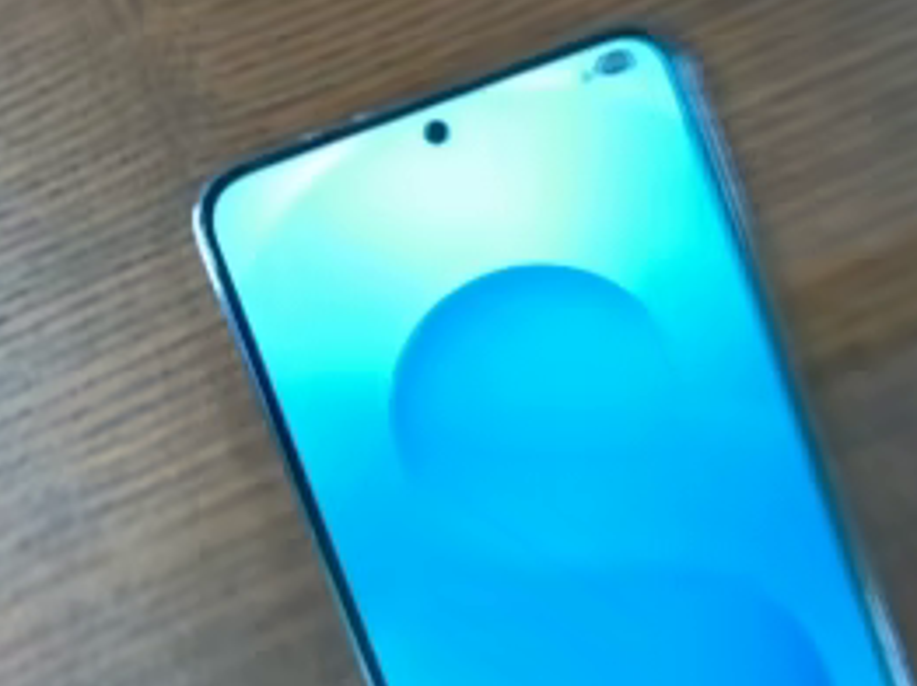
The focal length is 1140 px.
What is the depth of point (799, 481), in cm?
15.9
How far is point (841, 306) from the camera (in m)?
0.164
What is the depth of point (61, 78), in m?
0.158
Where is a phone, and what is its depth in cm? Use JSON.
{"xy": [481, 253], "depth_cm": 15.4}
